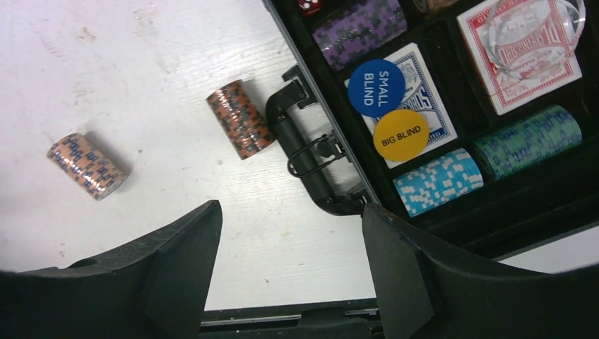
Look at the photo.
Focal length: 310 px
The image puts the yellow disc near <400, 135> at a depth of 0.271 m.
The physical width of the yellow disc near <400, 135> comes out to 0.048 m.
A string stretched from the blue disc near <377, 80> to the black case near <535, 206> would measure 0.189 m.
